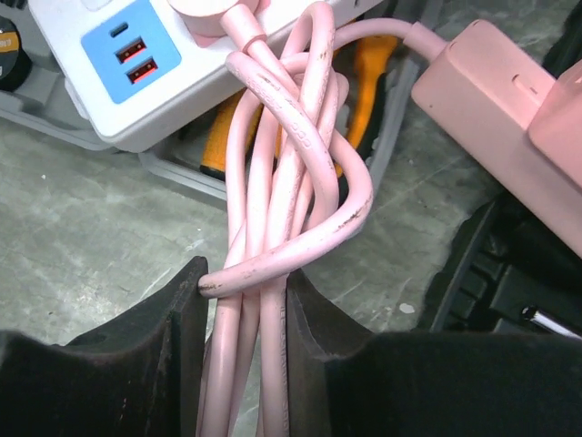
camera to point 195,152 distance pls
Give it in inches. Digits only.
8.5
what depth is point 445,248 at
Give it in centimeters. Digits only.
22.8
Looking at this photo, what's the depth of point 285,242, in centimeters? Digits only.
11.5
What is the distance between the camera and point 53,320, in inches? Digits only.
8.0
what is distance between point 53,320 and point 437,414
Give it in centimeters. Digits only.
22.6
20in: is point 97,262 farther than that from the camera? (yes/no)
no
